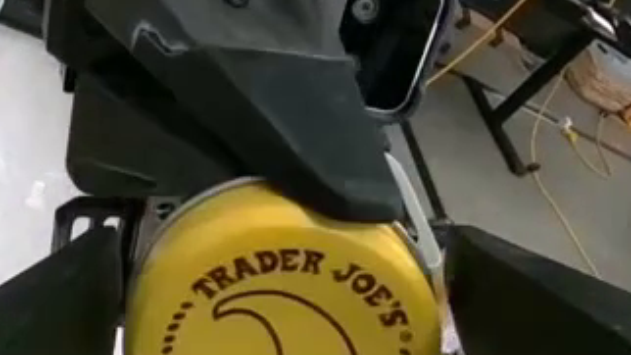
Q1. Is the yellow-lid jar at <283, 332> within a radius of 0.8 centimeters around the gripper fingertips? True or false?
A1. False.

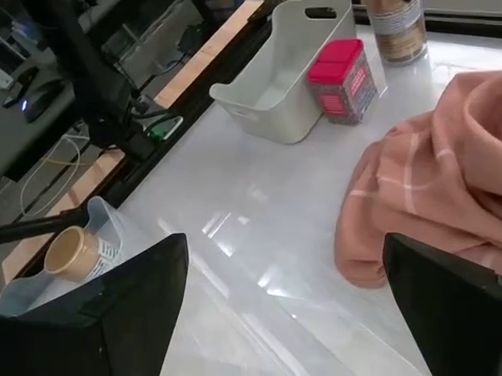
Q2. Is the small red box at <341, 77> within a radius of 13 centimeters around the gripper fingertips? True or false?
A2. False.

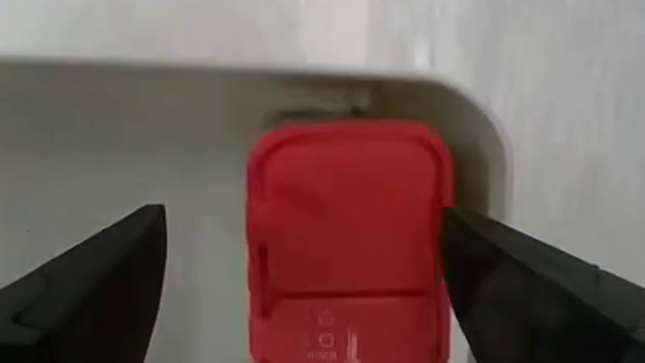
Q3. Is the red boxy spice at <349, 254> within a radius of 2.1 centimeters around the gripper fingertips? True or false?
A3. True.

